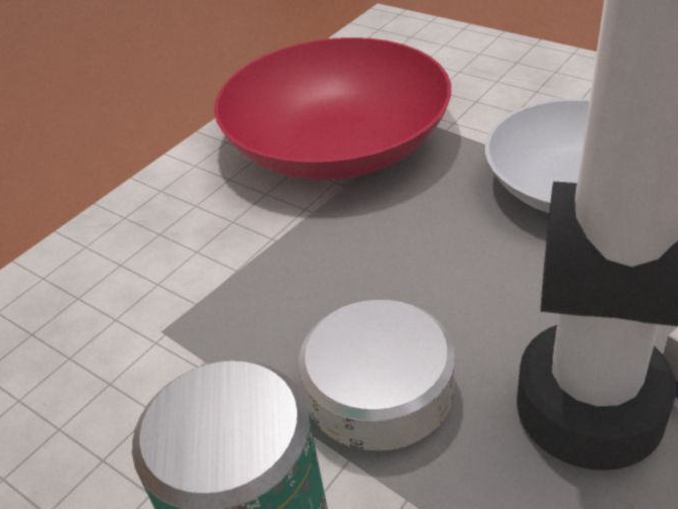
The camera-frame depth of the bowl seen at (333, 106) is 26.1 inches.
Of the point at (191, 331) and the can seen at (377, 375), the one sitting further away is the point at (191, 331).
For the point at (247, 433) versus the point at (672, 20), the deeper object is the point at (247, 433).
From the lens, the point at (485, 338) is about 18.1 inches away.
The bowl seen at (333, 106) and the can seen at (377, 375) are 12.8 inches apart.
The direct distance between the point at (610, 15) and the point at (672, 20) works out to 0.9 inches.
